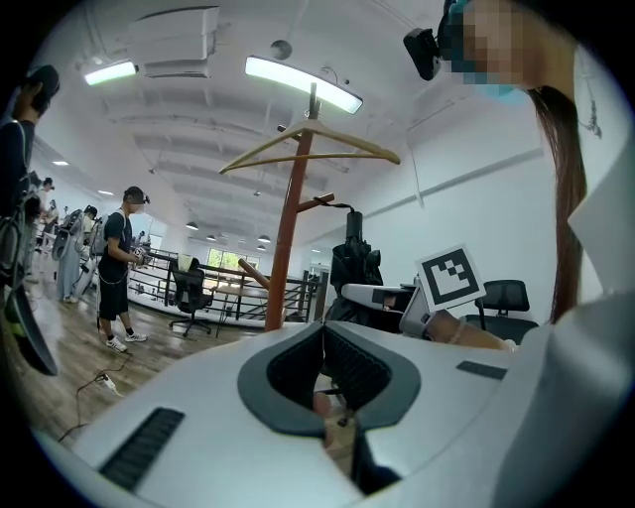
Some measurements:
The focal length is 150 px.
- pixel [332, 221] distance to camera: 3.1m
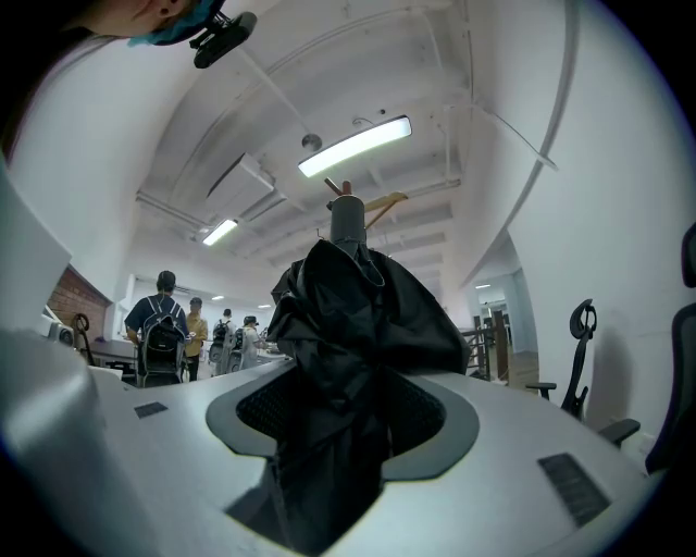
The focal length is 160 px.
- the bunched fabric seen at [348, 359] distance to camera: 0.1m
